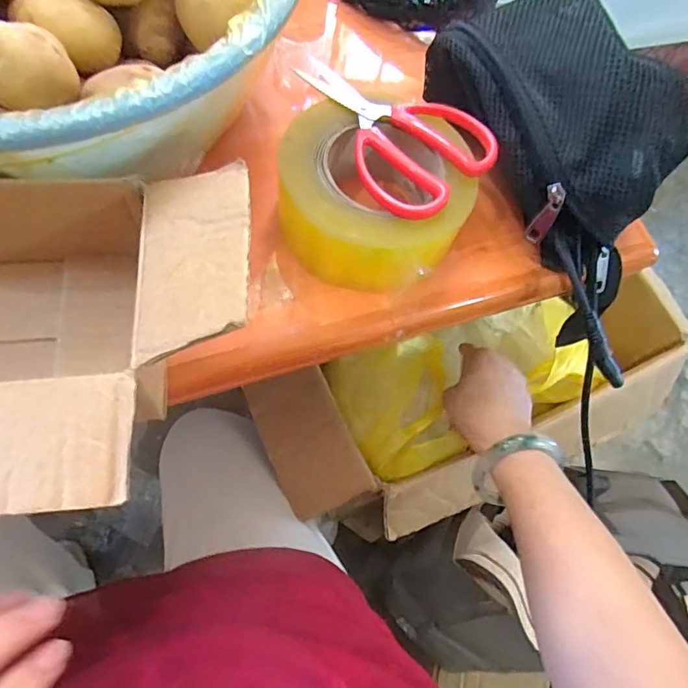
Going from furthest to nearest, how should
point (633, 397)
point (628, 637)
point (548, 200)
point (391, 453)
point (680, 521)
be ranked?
point (680, 521) → point (633, 397) → point (391, 453) → point (548, 200) → point (628, 637)

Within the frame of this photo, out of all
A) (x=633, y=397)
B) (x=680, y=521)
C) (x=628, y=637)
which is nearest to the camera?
(x=628, y=637)

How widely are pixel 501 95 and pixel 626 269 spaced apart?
6.44 inches

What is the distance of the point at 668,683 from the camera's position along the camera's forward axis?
0.877 ft

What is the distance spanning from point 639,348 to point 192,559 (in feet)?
1.703

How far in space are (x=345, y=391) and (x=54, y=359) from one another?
0.840 feet

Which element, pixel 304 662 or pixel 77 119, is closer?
pixel 77 119

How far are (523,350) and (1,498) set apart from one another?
49.7 centimetres

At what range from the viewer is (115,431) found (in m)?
0.216

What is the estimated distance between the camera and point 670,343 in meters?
0.561

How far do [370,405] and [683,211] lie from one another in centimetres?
119.5

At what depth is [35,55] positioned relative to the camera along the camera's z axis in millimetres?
267

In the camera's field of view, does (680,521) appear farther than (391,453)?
Yes

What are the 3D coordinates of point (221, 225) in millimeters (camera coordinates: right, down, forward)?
(-60, -58, 254)

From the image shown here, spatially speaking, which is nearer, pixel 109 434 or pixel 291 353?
pixel 109 434

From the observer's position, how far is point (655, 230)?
126.0 cm

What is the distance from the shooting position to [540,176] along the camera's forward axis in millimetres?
334

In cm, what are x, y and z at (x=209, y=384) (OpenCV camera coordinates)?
(-8.0, 2.4, 31.4)

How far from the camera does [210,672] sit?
34.3cm

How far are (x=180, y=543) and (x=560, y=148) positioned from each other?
0.430 meters

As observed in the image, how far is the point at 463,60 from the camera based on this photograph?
0.345 metres

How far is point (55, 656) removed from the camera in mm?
208

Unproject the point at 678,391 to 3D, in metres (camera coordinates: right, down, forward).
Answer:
(0.717, 0.101, 1.120)
